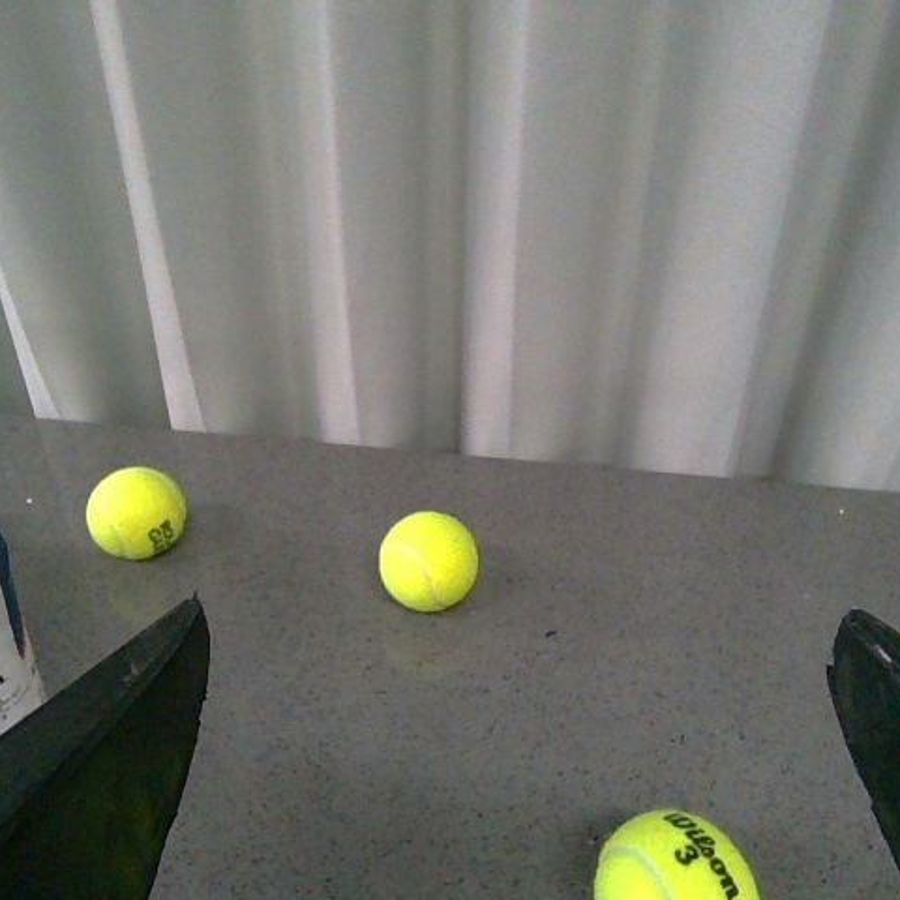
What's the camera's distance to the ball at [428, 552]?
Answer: Maybe 500 millimeters.
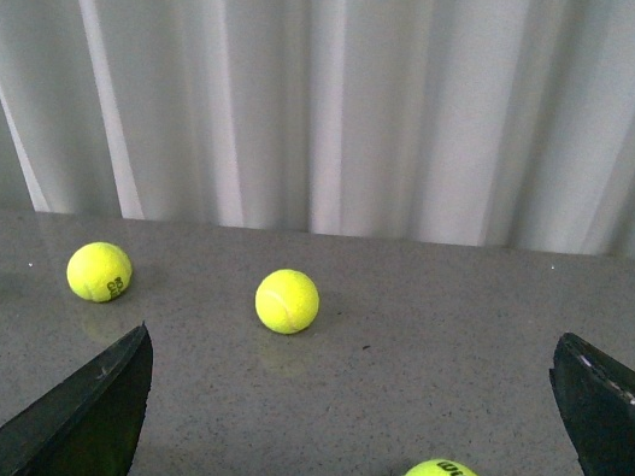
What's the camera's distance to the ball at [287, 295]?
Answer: Maybe 500 millimeters.
